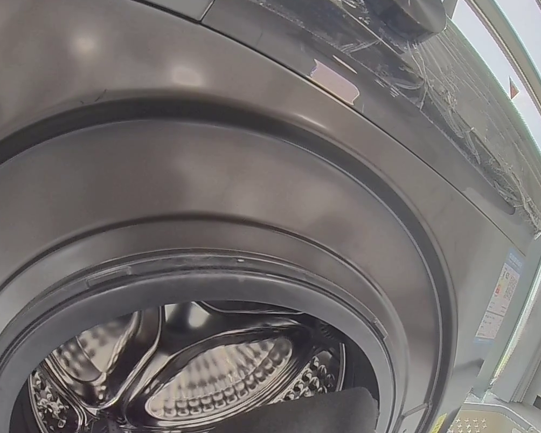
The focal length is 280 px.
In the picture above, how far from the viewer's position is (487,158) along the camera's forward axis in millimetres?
177

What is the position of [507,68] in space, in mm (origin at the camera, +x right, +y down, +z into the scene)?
(1156, -856, 1084)

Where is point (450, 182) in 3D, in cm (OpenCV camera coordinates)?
(12.3, -2.9, 17.3)

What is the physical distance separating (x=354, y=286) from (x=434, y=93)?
0.434 feet

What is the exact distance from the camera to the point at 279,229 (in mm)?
149

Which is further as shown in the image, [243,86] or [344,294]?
[344,294]

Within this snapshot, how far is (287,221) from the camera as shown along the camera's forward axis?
149mm

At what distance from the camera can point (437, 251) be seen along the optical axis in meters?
0.182

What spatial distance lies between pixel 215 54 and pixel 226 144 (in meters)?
0.040

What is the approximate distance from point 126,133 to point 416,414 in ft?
1.083

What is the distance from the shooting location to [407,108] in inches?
5.93

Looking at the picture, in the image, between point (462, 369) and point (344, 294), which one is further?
point (462, 369)

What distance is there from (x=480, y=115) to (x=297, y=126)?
0.152m

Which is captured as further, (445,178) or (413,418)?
(413,418)

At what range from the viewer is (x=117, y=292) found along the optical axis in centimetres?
12.1

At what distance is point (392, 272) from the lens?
176 mm

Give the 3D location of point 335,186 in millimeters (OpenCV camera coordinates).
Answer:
(35, -17, 152)

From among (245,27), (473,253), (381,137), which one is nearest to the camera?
(245,27)

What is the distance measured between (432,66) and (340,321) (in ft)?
0.568

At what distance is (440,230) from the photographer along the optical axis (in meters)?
0.178

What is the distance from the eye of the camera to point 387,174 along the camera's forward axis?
156mm

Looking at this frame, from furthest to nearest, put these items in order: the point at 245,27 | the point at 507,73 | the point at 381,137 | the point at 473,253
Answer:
the point at 507,73 > the point at 473,253 > the point at 381,137 > the point at 245,27

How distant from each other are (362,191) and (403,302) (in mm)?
95
